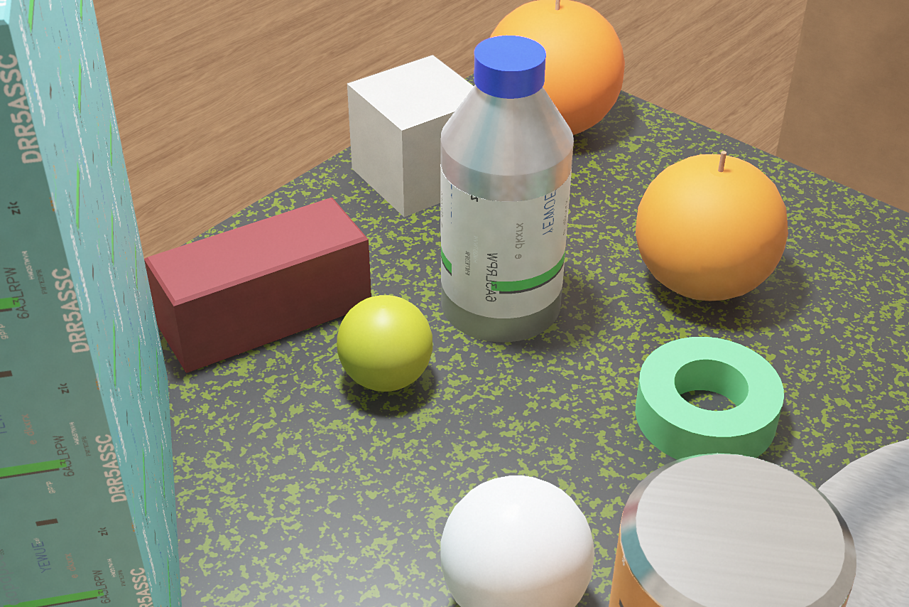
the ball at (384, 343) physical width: 0.04 m.
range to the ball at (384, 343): 0.54 m.
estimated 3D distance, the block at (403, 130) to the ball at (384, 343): 0.14 m.
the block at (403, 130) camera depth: 0.64 m.
